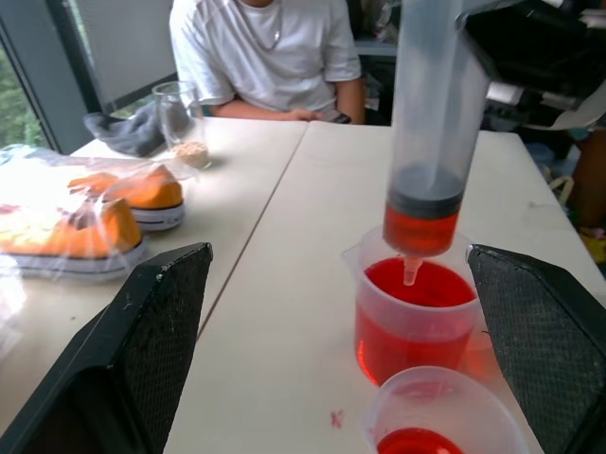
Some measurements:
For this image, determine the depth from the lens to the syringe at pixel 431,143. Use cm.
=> ~17.1 cm.
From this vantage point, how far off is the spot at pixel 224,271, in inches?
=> ~15.4 in.
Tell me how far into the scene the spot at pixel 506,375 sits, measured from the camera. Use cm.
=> ~8.3 cm.
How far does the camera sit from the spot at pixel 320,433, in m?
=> ~0.259 m.
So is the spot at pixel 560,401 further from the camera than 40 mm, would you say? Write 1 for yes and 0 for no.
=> 1
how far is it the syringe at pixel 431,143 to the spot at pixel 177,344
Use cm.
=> ~14.2 cm.
